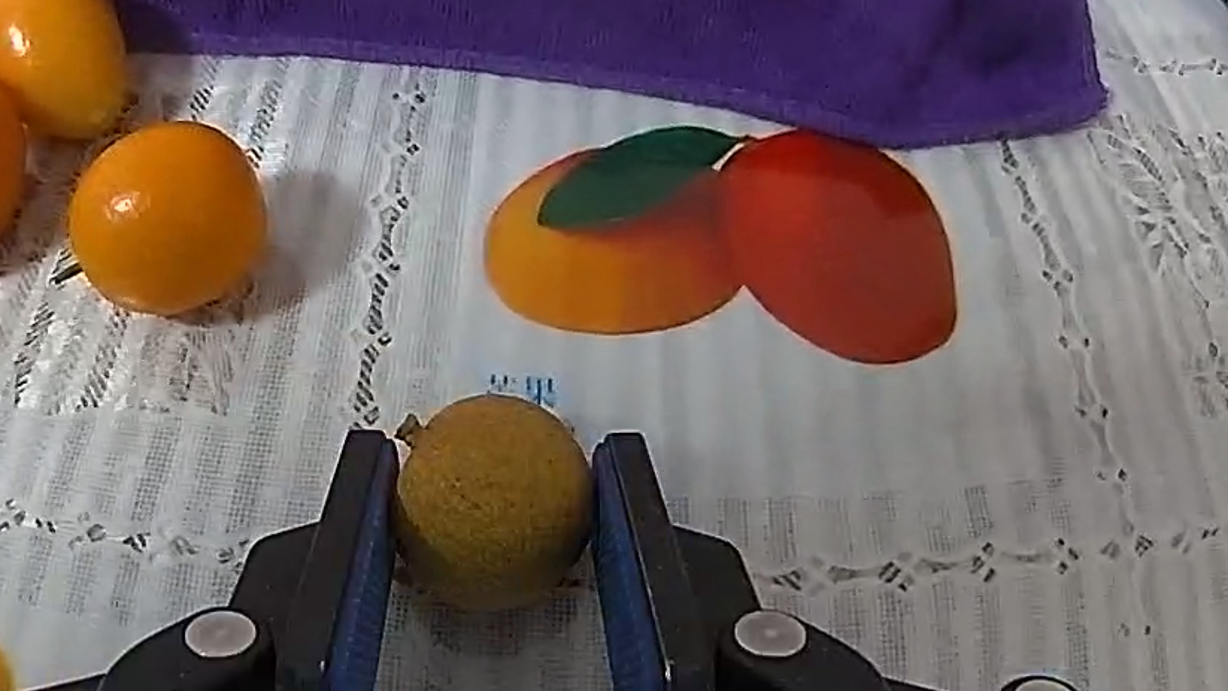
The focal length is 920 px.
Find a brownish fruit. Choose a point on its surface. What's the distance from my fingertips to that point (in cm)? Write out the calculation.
Where the fingertips would meet: at (502, 479), depth ≈ 12.9 cm
Brownish fruit: at (490, 518), depth ≈ 10.1 cm
Ahead = object depth − fingertip depth = 10.1 − 12.9 = -2.8 cm
Right of the fingertips ≈ -0.2 cm
Down from the fingertips ≈ -0.3 cm
Distance = √(ahead² + right² + down²) = √((-2.8)² + (-0.2)² + (-0.3)²) = 2.8 cm
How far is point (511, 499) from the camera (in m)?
0.10
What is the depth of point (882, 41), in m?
0.16
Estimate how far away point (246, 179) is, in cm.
14.2
